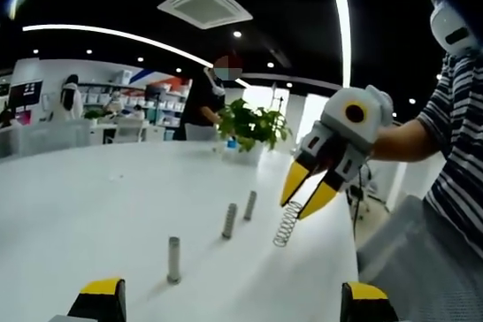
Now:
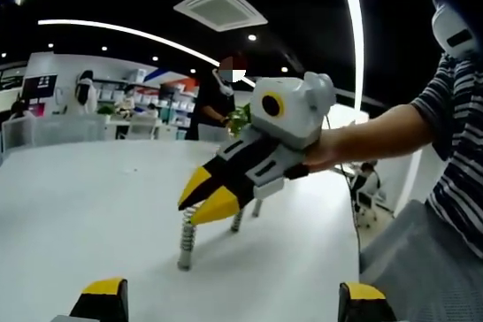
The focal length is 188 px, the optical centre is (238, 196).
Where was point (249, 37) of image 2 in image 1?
[234, 34]
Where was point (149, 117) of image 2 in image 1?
[135, 118]
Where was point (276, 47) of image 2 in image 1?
[262, 43]
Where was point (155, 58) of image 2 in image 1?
[140, 59]
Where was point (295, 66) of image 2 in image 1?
[281, 62]
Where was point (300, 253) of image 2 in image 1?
[296, 257]
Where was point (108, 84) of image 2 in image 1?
[94, 87]
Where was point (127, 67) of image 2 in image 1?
[113, 69]
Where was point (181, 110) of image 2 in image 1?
[168, 110]
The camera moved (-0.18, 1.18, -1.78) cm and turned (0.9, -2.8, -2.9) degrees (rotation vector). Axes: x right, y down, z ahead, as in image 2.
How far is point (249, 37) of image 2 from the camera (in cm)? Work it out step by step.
Match in image 1: (234, 34)
Lens distortion: too large to triangulate
Depth by eye: about 275.4 cm
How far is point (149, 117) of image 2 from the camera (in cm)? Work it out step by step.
Match in image 1: (135, 118)
Lens distortion: too large to triangulate
Depth by eye: about 248.3 cm
